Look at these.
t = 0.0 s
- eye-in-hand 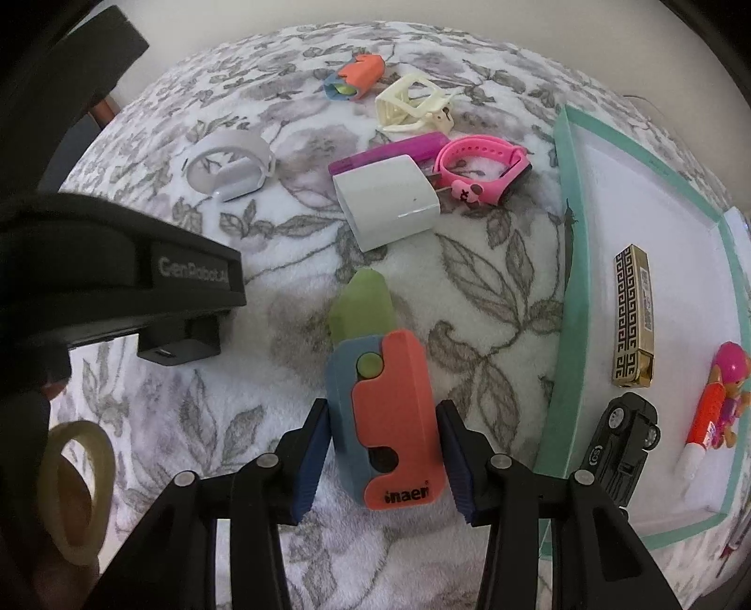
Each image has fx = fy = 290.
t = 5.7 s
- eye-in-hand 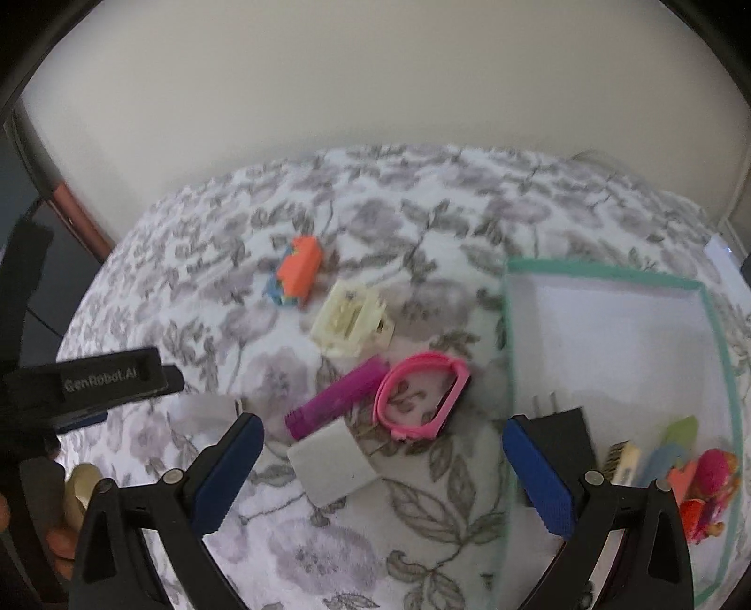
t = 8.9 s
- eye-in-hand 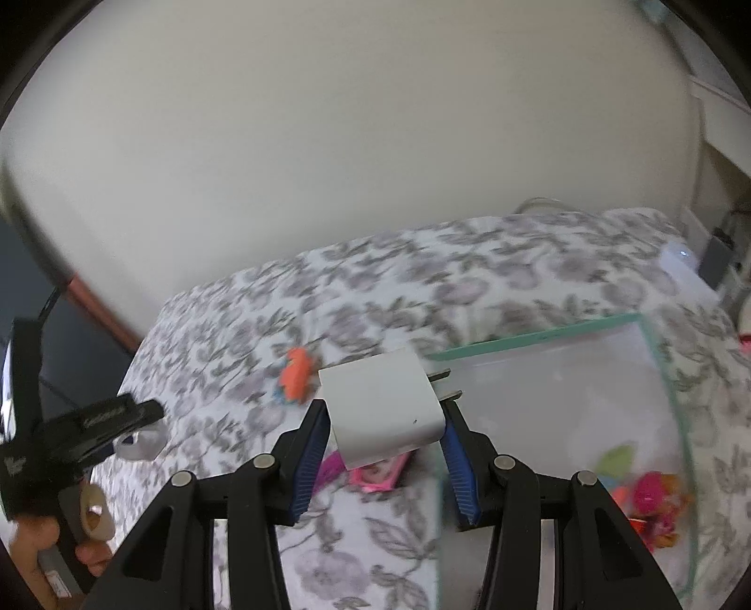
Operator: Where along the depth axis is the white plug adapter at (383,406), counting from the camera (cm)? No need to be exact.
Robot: 10 centimetres from the camera.
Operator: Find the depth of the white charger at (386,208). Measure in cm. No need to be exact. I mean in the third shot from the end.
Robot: 13 centimetres from the camera.
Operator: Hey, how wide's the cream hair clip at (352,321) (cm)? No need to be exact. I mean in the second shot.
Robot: Just about 6 centimetres.
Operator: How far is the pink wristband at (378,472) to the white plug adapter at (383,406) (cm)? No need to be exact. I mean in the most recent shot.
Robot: roughly 18 centimetres
